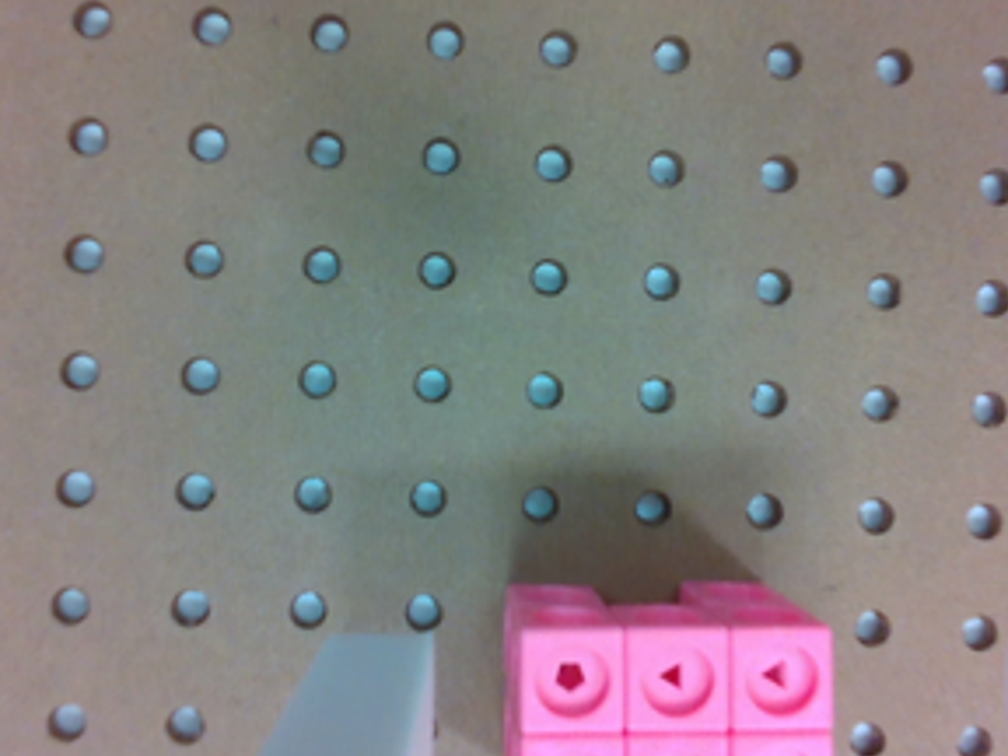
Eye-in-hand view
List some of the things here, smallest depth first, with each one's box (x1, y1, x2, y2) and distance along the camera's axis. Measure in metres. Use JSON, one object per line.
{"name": "pink plastic block", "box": [612, 606, 732, 735], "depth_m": 0.203}
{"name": "pink plastic block", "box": [724, 606, 833, 732], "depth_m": 0.204}
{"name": "pink plastic block", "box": [508, 606, 623, 735], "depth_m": 0.204}
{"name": "pink plastic block", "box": [679, 581, 791, 606], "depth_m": 0.230}

